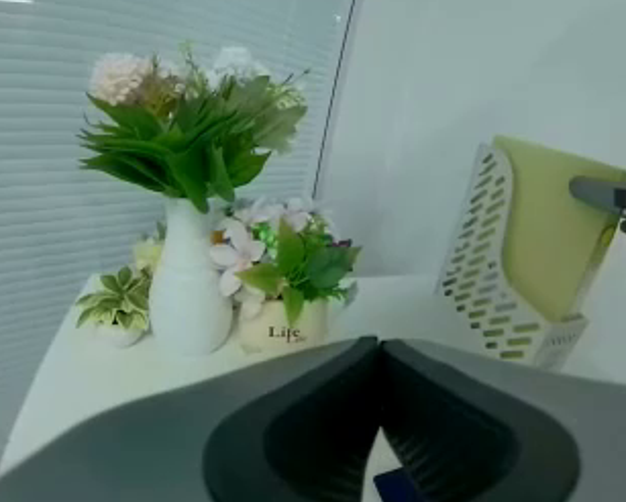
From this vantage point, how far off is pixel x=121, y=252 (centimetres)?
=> 61.3cm from the camera.
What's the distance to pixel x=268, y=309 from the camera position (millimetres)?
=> 381mm.
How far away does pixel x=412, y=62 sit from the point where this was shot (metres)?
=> 0.832m.
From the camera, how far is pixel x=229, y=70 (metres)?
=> Looks like 0.271m.
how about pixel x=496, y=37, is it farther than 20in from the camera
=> yes
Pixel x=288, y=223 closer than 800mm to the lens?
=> yes
